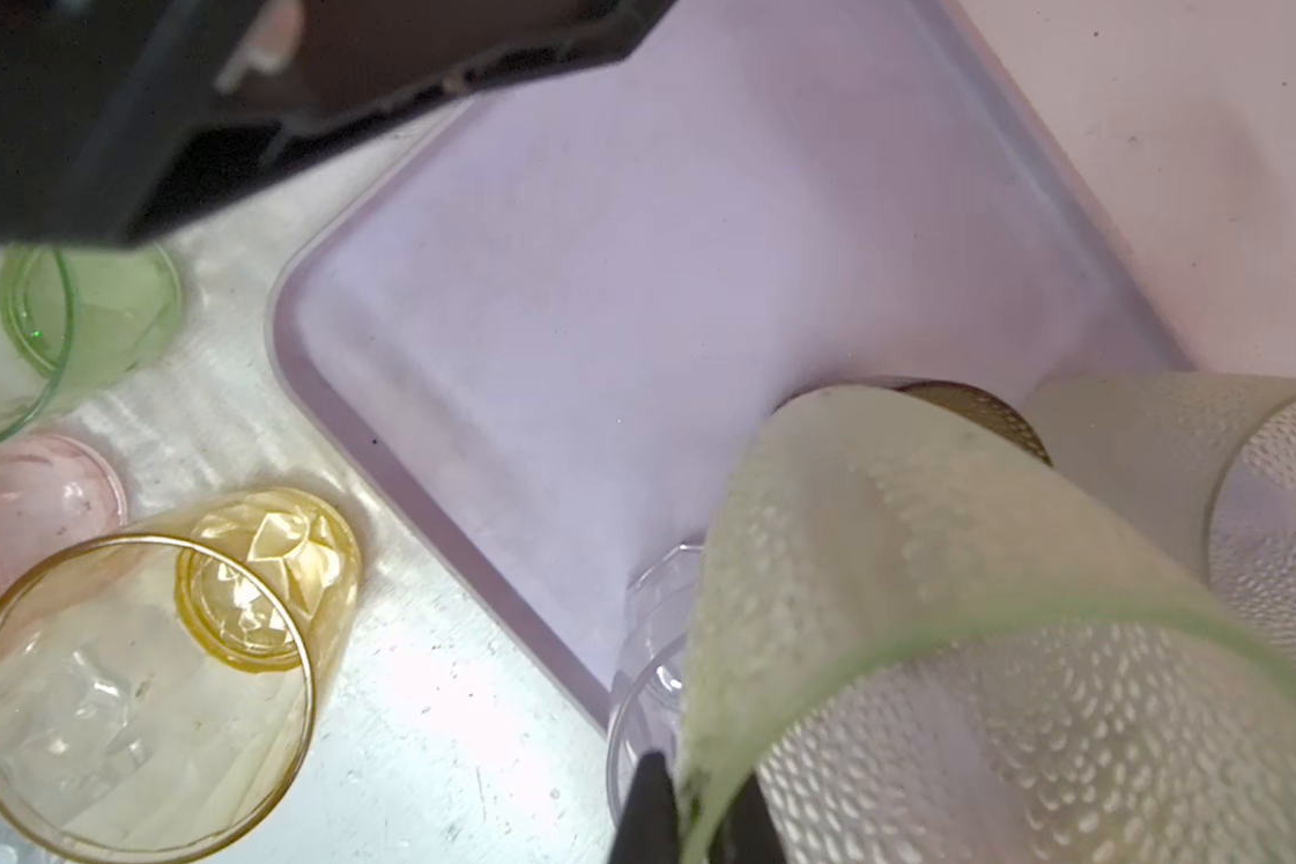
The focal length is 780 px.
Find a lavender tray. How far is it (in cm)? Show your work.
Position in the image: (739, 219)
Edges: (403, 513), (1000, 80)
Span in the image = √((1000 - 403)² + (513 - 80)²) = 737 px
Actual span ≈ 27.8 cm
Depth = focal length · actual span / span in the image = 780 · 27.8 / 737 = 29.4 cm
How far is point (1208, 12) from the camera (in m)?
0.323
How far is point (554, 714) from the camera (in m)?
0.304
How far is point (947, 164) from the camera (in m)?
0.308
